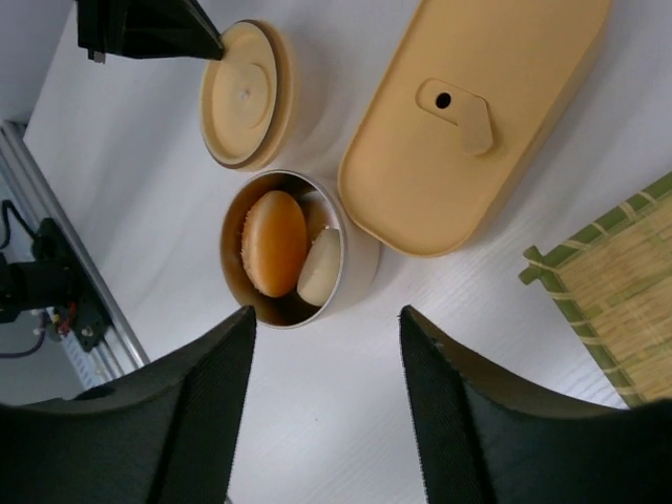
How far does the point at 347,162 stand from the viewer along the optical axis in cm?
28.0

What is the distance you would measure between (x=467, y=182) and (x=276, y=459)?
0.312 meters

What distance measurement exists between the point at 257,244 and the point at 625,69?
0.848 feet

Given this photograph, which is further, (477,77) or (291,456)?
(291,456)

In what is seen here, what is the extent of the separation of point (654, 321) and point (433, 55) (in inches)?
7.95

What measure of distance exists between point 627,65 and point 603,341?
0.532 feet

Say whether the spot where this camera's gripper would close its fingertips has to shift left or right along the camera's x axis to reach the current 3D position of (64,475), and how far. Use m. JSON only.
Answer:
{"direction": "left", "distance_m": 0.030}

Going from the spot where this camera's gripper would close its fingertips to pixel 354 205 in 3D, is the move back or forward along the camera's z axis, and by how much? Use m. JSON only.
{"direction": "forward", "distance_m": 0.130}

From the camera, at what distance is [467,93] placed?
0.791 ft

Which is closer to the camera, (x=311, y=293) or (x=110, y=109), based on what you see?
(x=311, y=293)

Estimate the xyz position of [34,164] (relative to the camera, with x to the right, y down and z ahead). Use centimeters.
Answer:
(-45.1, -13.6, 60.7)

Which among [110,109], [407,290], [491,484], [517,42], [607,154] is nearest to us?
[491,484]

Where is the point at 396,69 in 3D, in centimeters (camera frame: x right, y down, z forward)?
(3.9, -11.8, 26.1)

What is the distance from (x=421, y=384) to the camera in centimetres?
11.9

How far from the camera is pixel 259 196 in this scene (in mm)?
326

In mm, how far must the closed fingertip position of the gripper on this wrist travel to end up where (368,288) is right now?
173

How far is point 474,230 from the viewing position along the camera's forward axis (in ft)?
0.787

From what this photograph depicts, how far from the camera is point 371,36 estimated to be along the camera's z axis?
0.318 metres

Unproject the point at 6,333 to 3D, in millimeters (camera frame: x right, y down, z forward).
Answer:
(-521, 123, 643)

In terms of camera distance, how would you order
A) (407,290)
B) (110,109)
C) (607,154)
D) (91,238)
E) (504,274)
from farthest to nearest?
(91,238) → (110,109) → (407,290) → (504,274) → (607,154)

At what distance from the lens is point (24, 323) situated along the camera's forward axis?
623mm

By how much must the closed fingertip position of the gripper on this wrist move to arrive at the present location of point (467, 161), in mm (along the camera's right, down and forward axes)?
(81, -75, 91)

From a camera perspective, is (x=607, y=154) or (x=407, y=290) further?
(x=407, y=290)

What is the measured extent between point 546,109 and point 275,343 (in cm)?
28.6

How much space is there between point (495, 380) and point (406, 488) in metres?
0.288

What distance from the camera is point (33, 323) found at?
0.611 meters

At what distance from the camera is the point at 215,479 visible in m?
0.103
